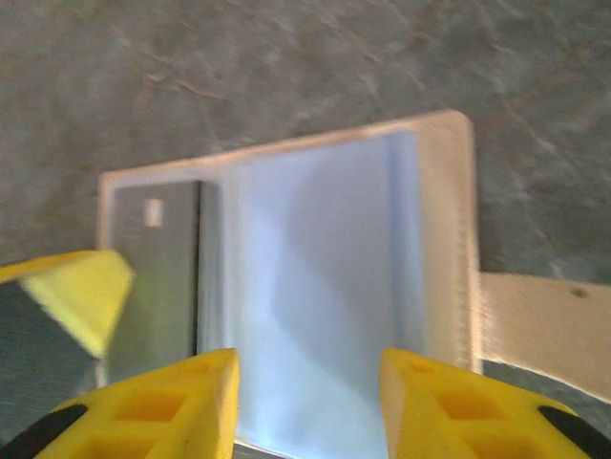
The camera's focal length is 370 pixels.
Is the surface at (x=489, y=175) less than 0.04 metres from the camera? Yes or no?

No.

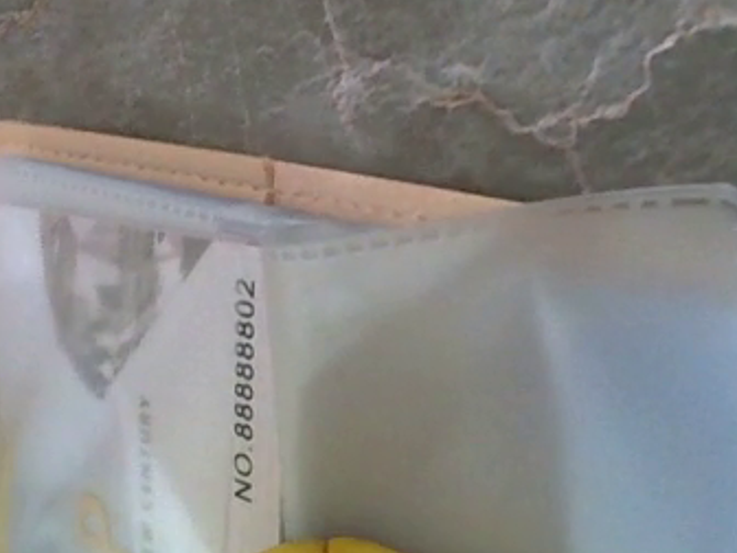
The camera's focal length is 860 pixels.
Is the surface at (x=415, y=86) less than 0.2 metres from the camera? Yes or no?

Yes.

